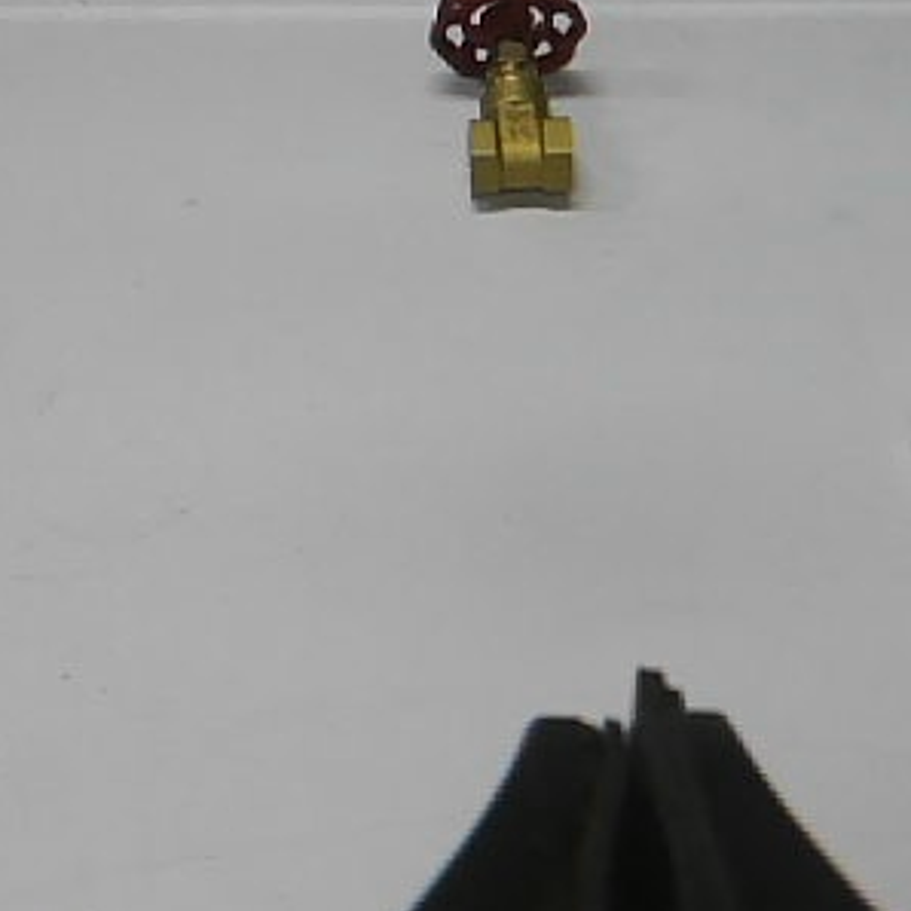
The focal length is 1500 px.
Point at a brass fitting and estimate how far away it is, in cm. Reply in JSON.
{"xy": [521, 142], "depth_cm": 48.1}
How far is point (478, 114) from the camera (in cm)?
52.1
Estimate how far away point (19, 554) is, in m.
0.398
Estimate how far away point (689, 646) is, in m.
0.394
